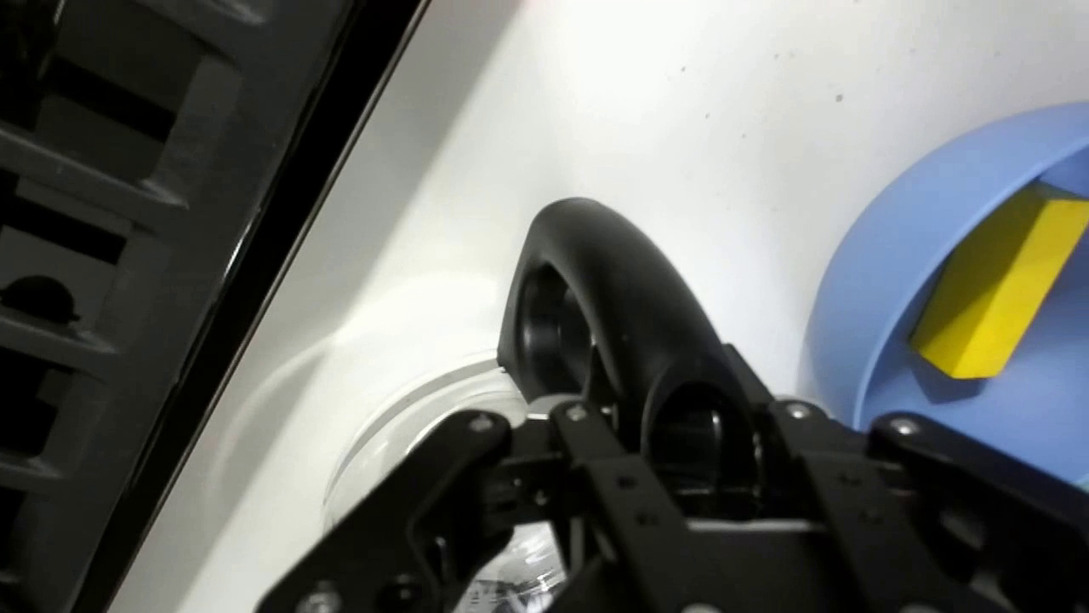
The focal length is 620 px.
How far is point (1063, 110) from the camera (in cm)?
20.4
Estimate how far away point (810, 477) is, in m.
0.099
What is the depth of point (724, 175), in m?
0.228
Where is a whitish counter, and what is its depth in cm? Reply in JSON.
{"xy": [723, 128], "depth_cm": 21.9}
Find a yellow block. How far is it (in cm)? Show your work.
Location: (995, 290)
Opposite edges: (941, 371), (1051, 186)
Size in the image = sqrt((1051 - 941)**2 + (371 - 186)**2) = 215 px
Physical size ~ 8.3 cm
Distance = focal length * physical size / size in the image = 620 * 8.3 / 215 = 23.9 cm
